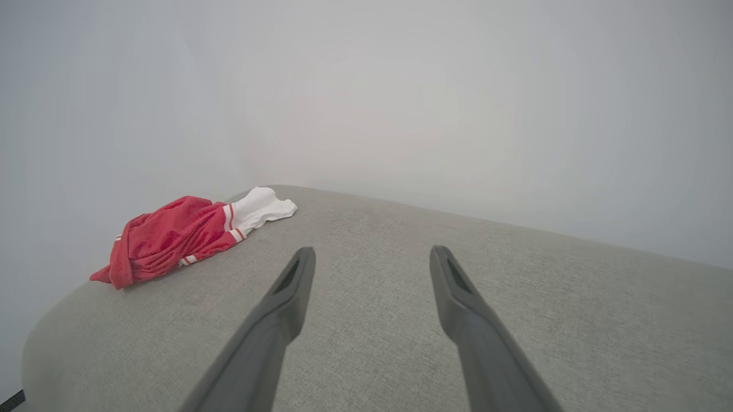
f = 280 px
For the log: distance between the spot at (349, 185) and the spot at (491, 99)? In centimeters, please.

37.7cm

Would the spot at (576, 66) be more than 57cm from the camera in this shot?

no

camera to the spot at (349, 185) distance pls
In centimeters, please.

72.0cm

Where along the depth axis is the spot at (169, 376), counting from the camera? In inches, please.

10.9in

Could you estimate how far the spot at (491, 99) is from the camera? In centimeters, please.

46.4cm

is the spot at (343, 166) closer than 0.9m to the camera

yes

